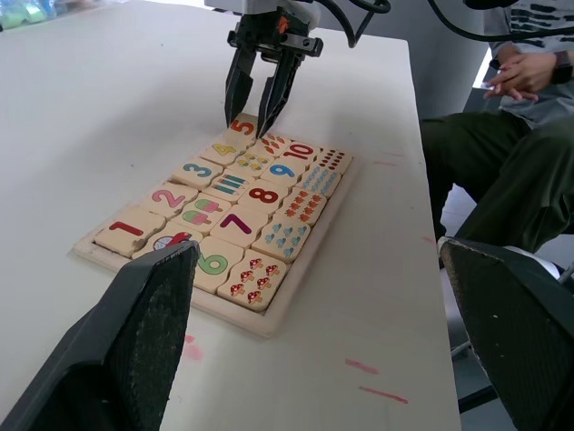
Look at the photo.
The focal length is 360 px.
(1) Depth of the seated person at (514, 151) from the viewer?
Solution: Roughly 85.4cm.
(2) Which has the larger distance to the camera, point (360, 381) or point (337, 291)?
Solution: Point (337, 291).
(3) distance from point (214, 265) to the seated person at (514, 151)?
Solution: Roughly 89.7cm.
